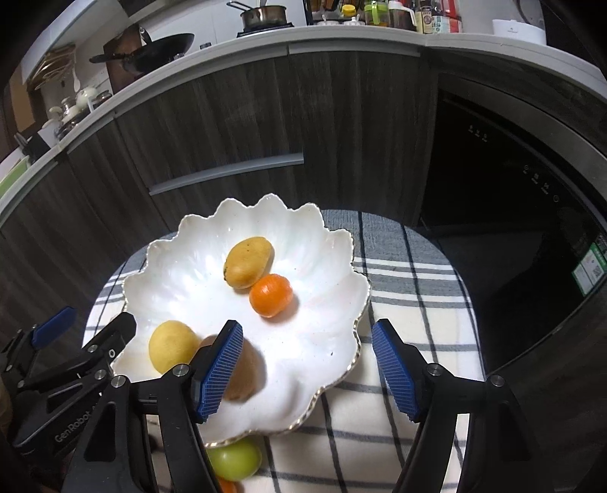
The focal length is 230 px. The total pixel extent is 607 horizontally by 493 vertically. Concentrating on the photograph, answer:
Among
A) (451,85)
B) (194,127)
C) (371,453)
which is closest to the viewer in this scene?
(371,453)

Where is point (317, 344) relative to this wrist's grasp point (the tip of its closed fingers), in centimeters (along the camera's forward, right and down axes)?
(8.6, 0.9, 4.4)

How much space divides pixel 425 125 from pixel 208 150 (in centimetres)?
66.8

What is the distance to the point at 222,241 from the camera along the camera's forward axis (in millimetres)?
306

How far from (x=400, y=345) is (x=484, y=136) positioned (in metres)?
0.502

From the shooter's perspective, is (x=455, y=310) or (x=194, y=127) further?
(x=194, y=127)

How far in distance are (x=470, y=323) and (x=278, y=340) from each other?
0.219 m

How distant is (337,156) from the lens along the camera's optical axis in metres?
0.662

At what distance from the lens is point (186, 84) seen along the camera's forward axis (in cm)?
44.7

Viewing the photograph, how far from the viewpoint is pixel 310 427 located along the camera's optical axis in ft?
0.576

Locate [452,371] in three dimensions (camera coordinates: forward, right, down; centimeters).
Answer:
(18.6, 14.8, 11.2)

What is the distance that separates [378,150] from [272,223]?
52.2cm

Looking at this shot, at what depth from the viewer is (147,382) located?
0.066 metres

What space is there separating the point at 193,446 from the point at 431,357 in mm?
229

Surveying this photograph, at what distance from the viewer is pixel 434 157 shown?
1.928 feet

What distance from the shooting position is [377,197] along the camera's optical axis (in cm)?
77.7

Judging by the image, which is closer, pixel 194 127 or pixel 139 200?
pixel 194 127

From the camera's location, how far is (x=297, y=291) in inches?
10.55

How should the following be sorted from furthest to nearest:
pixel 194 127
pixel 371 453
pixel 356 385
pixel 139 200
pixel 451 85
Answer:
pixel 139 200 > pixel 194 127 > pixel 451 85 > pixel 356 385 > pixel 371 453

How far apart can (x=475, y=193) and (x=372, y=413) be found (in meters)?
0.514

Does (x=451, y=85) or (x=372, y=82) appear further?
(x=372, y=82)

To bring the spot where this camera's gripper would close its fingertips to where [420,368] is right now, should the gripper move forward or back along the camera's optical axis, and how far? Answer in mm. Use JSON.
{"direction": "back", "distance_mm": 55}

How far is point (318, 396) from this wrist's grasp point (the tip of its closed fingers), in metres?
0.061

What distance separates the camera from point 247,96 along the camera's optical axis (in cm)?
50.6

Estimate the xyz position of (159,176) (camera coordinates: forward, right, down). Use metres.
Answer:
(0.665, -0.518, -0.296)

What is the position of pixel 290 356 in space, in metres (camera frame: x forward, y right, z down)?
(0.218, -0.017, 0.095)

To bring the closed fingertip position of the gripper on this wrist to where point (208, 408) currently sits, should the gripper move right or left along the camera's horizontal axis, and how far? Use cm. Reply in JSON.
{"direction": "left", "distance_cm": 3.6}
